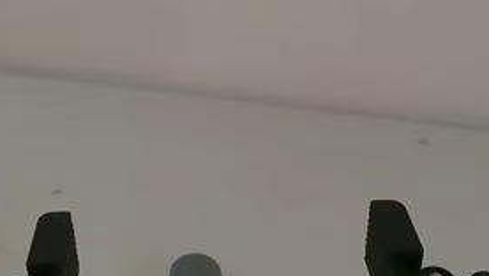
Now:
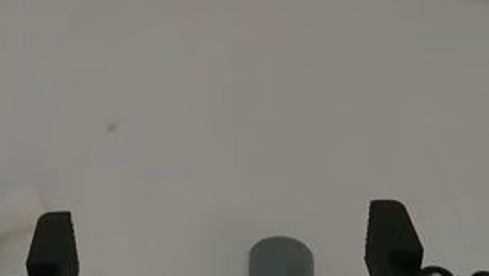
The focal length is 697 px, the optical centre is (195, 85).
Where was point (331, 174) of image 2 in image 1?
[242, 212]
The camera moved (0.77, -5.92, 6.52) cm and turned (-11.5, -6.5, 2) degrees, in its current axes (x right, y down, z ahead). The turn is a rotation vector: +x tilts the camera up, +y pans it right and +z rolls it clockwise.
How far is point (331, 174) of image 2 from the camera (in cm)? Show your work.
Same point in image 1: (242, 212)
Lens distortion: small
Corrected for the turn = (242, 212) rotated by (11.5, 6.5, -2) degrees = (323, 68)
Disparity in y = 68 - 174 = -106 px
Pixels from centre = 68 - 85 = -17 px
Depth = (focal length * move down - pixels from centre * move ahead) / disparity = (697 * (-5.92) - (-17) * 6.52) / (-106) = (-4126.24 - (-110.84)) / (-106) = -4015.4 / (-106) = 37.9 cm
